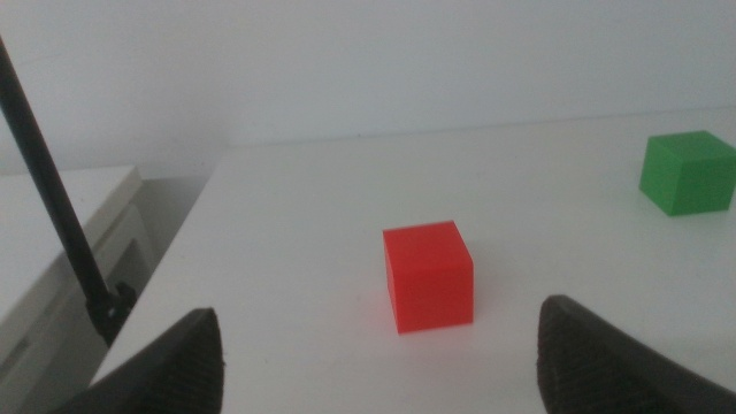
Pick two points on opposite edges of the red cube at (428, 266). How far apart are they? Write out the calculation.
Physical size ~ 7.1 cm
Edge pixels: (423, 224), (437, 328)
Size in the image = sqrt((437 - 423)**2 + (328 - 224)**2) = 105 px
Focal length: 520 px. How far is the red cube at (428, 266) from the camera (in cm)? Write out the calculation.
Depth = focal length * physical size / size in the image = 520 * 7.1 / 105 = 35.2 cm
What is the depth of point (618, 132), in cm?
58.8
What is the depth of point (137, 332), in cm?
38.0
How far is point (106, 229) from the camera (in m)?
0.562
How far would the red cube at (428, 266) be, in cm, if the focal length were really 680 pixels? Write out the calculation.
Depth = focal length * physical size / size in the image = 680 * 7.1 / 105 = 46.0 cm
